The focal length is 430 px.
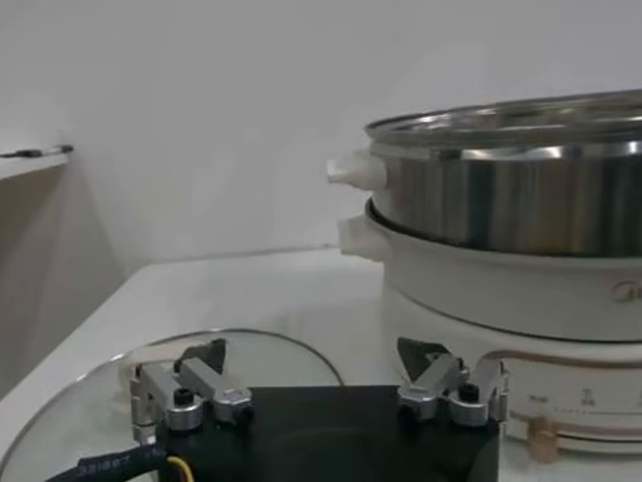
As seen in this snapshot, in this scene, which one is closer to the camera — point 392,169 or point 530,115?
point 392,169

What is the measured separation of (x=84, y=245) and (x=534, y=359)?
71.8 centimetres

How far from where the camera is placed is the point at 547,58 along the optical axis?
2.118ft

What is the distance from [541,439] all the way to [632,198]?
0.154 meters

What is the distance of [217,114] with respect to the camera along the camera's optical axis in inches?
26.47

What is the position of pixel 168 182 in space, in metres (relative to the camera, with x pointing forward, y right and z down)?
(0.704, -0.257, -0.097)

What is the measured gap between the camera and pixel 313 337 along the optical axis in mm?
470

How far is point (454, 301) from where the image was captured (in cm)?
30.2

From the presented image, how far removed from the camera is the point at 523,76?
655 millimetres

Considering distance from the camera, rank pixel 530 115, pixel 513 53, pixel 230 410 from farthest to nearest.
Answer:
pixel 513 53 > pixel 530 115 > pixel 230 410

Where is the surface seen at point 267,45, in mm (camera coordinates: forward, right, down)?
(642, -82, -293)

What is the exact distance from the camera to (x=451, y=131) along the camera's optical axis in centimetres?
26.7

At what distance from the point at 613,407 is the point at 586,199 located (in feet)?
0.430

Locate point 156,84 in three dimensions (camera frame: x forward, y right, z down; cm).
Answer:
(65.7, -25.9, -24.5)

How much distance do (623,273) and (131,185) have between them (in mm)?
677

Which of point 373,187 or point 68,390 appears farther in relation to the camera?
point 68,390

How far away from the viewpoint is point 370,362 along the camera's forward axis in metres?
0.420

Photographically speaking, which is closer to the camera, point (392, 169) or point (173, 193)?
point (392, 169)

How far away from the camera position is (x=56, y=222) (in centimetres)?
71.6

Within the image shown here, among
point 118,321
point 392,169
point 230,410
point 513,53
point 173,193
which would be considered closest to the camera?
point 230,410

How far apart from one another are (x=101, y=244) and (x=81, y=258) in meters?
0.048

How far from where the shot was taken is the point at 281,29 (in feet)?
2.082

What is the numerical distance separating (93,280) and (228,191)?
0.303 metres
